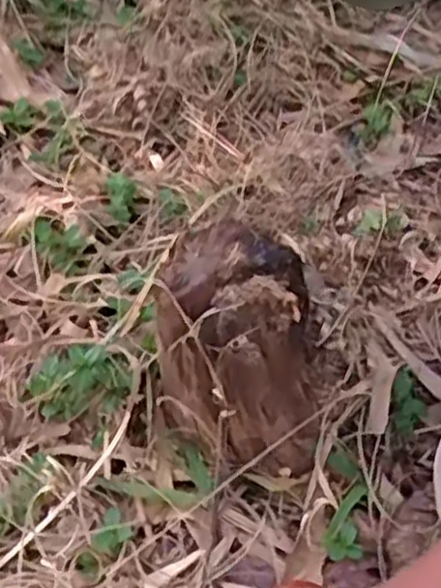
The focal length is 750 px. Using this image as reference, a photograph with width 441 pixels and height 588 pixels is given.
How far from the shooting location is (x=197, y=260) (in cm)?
65.5

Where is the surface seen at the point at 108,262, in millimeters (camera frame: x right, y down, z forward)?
(-144, -40, 982)

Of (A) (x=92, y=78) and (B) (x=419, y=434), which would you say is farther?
(A) (x=92, y=78)

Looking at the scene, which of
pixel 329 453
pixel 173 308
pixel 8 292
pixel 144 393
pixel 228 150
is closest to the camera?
pixel 173 308

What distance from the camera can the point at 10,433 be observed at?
0.875 meters

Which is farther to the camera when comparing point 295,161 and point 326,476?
point 295,161

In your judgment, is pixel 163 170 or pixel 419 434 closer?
pixel 419 434

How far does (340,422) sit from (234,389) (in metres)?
0.145

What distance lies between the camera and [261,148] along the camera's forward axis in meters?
1.099

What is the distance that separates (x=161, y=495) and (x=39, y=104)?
2.618 feet

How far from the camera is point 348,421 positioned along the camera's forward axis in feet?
2.471

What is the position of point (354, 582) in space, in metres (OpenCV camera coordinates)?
(0.125, 0.268, 0.681)

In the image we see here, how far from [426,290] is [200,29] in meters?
0.597

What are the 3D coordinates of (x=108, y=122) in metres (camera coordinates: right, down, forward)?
(-0.169, -0.259, 1.172)

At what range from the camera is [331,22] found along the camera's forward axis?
114.6 centimetres

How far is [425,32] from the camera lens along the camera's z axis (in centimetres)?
125.2

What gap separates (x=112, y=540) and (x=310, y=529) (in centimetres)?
19.4

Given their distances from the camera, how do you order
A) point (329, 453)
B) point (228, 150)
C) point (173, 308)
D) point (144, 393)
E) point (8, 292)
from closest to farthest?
point (173, 308) < point (329, 453) < point (144, 393) < point (8, 292) < point (228, 150)

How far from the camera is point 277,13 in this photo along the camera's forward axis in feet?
3.872

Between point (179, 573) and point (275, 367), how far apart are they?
0.727 feet

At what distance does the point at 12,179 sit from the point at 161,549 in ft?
2.193

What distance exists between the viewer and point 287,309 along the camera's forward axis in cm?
65.0

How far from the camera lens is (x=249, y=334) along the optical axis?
2.108ft
